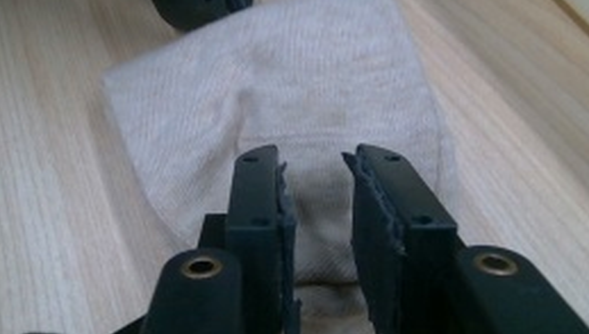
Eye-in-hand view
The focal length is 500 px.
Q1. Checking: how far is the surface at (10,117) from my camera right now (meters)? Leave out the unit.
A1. 0.151

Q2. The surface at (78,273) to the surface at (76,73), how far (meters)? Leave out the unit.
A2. 0.069

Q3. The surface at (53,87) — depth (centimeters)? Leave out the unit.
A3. 15.7

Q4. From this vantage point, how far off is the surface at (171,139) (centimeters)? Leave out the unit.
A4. 10.5

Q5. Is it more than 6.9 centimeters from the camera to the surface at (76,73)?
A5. Yes.

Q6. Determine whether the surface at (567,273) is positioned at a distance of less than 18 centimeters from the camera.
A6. Yes.

